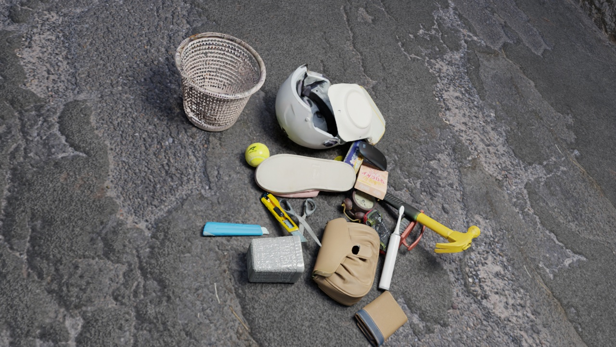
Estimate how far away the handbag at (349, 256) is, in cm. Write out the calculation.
Opposite edges: (358, 223), (336, 301)
True size across the line of sight ≈ 19.7 cm
Size in pixels = √((358 - 336)² + (301 - 223)²) = 81 px
Focal length ≈ 440 px
Distance from the camera = focal length · true size / size in pixels = 440 · 19.7 / 81 = 107.0 cm
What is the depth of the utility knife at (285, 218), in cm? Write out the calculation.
Opposite edges: (263, 193), (304, 242)
True size across the line of sight ≈ 15.8 cm
Size in pixels = √((304 - 263)² + (242 - 193)²) = 64 px
Distance from the camera = focal length · true size / size in pixels = 440 · 15.8 / 64 = 108.6 cm
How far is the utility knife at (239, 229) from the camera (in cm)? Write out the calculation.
Opposite edges: (203, 229), (266, 229)
True size across the line of sight ≈ 15.3 cm
Size in pixels = 266 - 203 = 63 px
Distance from the camera = focal length · true size / size in pixels = 440 · 15.3 / 63 = 106.9 cm
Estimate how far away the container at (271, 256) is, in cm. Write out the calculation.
Opposite edges: (246, 259), (303, 259)
True size across the line of sight ≈ 13.0 cm
Size in pixels = 303 - 246 = 57 px
Distance from the camera = focal length · true size / size in pixels = 440 · 13.0 / 57 = 100.4 cm
